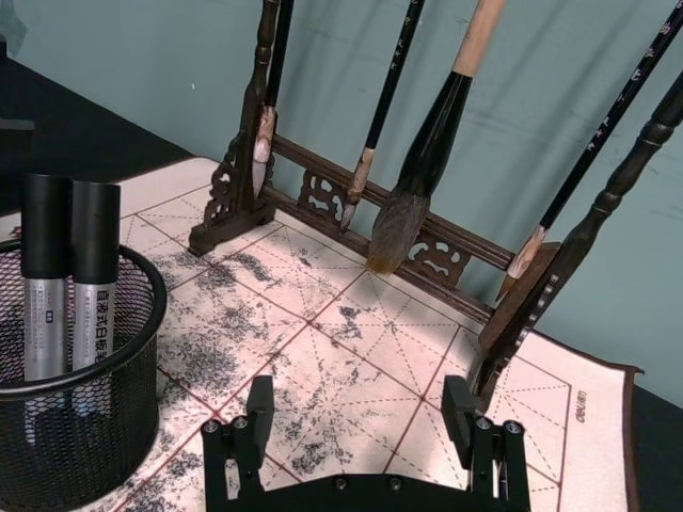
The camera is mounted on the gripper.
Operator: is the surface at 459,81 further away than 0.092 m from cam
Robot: Yep.
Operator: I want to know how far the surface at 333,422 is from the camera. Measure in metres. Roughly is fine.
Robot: 0.26
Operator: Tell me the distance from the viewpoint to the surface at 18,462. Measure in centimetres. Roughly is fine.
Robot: 16
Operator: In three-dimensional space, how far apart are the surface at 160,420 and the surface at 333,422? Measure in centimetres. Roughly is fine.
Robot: 10
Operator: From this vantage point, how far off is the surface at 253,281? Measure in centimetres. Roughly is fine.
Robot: 35
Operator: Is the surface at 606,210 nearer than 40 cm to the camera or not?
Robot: Yep.
